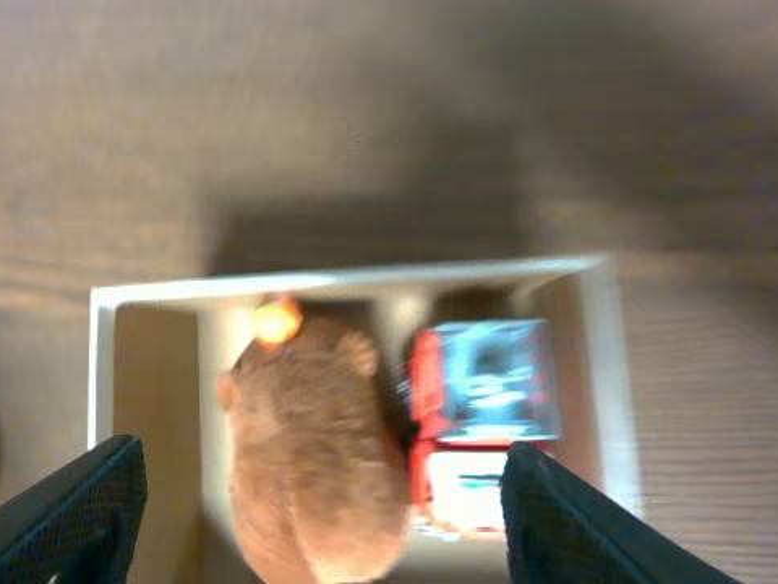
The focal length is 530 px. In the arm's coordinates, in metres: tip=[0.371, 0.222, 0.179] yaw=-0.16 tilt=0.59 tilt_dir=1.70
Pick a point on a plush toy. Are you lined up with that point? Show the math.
Plush toy: at (318, 476)
Going straight down, the gripper lands at: (375, 413)
Gap right in the picture ≈ -0.021 m
Gap up in the picture ≈ -0.025 m
Picture right, in the arm's axes = (cos(yaw), sin(yaw)) = (cos(-0.16), sin(-0.16)) = (0.987, -0.159)
Picture up, in the arm's axes = (-sin(yaw), cos(yaw)) = (0.159, 0.987)
Move = gap right × picture right + gap up × picture up = -0.021 × (0.987, -0.159) + (-0.025) × (0.159, 0.987) = (-0.025, -0.021) m
New position = tip + move = (0.371, 0.222) + (-0.025, -0.021) = (0.346, 0.201) m
Length of the move = √((-0.025)² + (-0.021)²) = 0.033 m
Lined up (within 0.02 m)? 0.033 ≥ 0.02, so no
